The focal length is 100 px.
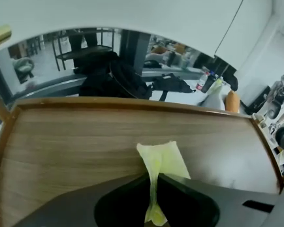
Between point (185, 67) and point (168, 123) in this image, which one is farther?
point (185, 67)

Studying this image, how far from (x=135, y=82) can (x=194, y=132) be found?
20.71 inches

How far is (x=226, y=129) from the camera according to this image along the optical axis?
0.581 ft

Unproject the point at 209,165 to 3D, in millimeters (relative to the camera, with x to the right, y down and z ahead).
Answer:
(104, 79, 118)

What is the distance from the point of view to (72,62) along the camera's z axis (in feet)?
2.749

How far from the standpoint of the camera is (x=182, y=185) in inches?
2.33

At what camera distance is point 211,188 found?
4.6cm

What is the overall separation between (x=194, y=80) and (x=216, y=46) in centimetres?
49.2

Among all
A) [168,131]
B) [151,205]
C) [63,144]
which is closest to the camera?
[151,205]

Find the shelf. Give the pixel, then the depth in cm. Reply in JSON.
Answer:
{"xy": [70, 151], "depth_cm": 10.1}

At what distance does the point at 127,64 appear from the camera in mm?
557

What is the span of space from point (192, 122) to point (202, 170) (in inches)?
3.36

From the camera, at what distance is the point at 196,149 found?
132mm

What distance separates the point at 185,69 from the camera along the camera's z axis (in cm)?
131.8

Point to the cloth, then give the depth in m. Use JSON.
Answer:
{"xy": [163, 160], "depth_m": 0.110}

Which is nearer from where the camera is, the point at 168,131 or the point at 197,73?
the point at 168,131

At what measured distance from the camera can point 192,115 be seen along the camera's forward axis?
178mm

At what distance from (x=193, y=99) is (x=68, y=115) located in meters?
0.973

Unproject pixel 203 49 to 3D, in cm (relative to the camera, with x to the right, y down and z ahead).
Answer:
(51.7, -57.9, 70.8)
